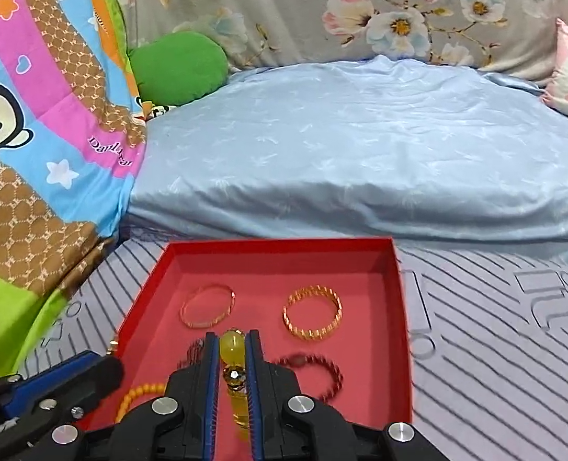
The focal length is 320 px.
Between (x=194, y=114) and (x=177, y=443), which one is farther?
(x=194, y=114)

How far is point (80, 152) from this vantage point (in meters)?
0.504

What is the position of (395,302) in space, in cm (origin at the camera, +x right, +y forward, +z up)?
(9.9, 26.6, -6.0)

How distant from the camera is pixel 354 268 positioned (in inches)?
12.99

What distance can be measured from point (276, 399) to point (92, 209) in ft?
1.601

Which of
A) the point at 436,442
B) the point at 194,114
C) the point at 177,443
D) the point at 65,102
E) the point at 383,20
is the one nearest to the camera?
the point at 177,443

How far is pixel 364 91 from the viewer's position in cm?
77.2

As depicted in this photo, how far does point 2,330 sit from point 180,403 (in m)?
0.396

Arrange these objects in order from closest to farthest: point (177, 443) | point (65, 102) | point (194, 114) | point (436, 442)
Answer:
point (177, 443), point (436, 442), point (65, 102), point (194, 114)

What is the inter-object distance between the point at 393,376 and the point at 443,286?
11.9 centimetres

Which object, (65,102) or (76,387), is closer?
(76,387)

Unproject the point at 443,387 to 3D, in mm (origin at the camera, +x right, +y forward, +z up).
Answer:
(136, 219, -121)

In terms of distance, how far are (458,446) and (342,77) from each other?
93.5cm

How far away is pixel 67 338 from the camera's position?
0.305 m

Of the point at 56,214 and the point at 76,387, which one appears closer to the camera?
the point at 76,387

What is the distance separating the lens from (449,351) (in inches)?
9.63

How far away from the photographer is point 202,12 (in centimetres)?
93.3

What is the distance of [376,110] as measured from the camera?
0.638 m

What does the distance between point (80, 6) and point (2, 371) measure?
0.821 meters

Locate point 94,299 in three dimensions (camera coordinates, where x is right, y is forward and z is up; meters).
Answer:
(-0.239, 0.356, -0.085)

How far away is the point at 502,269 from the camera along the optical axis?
0.306 meters

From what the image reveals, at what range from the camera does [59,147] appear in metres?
0.464

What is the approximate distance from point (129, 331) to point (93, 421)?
3.62 inches
